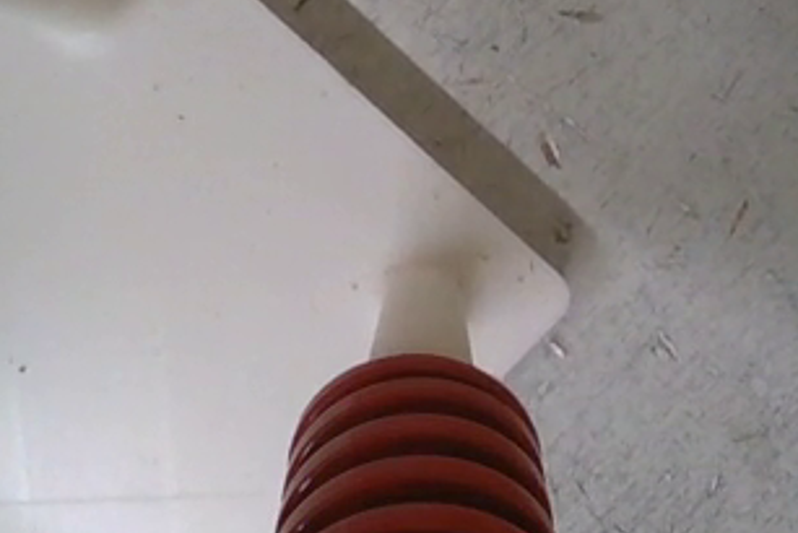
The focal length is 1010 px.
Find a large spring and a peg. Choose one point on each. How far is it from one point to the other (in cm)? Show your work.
Large spring: pixel (406, 492), depth ≈ 9.5 cm
Peg: pixel (424, 305), depth ≈ 16.2 cm
Gap in the image plane ≈ 1.6 cm
Depth gap = 16.2 − 9.5 = 6.7 cm
Total distance = √(gap in the image plane² + depth gap²) = √(1.6² + 6.7²) = 6.9 cm
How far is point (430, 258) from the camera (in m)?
0.18
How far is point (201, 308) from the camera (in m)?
0.19
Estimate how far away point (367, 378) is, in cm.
11.4
